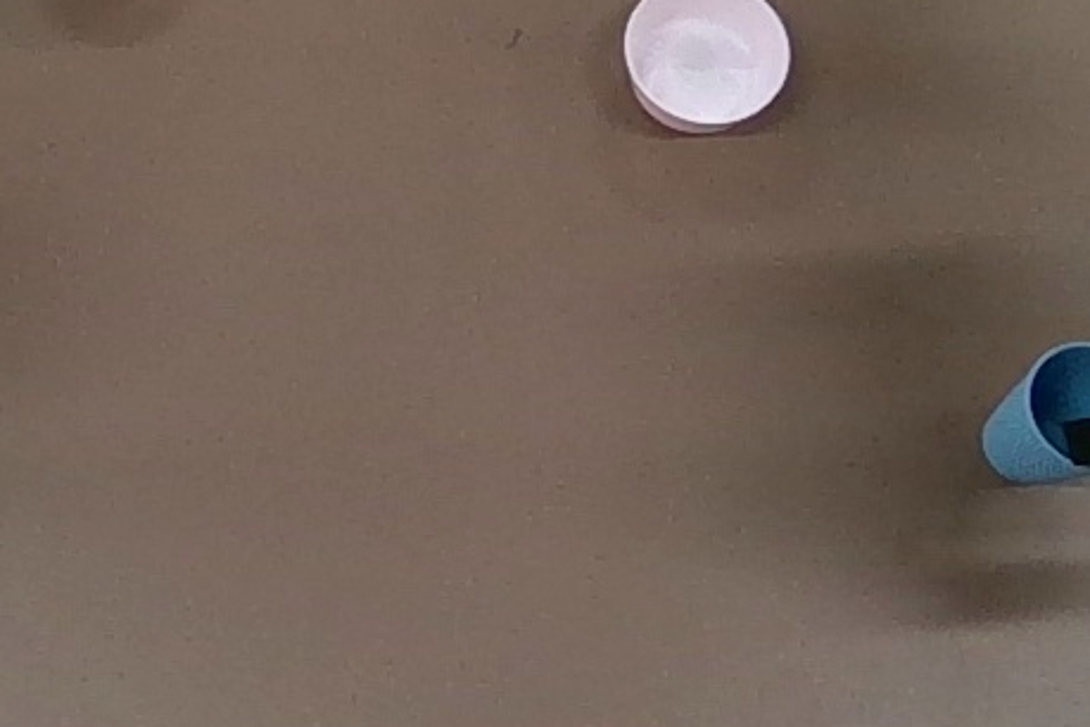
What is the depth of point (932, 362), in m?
1.101
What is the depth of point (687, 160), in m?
1.160
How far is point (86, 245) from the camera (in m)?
1.149
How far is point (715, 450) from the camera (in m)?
1.080
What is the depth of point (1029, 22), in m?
1.198
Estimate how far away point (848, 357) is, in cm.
110.5
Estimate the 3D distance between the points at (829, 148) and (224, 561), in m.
0.539
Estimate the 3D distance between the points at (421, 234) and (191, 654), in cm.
33.8
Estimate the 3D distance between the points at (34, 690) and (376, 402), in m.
0.300
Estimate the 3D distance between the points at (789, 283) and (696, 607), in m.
0.243
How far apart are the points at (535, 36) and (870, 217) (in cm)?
28.0
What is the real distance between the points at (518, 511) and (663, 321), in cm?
17.3
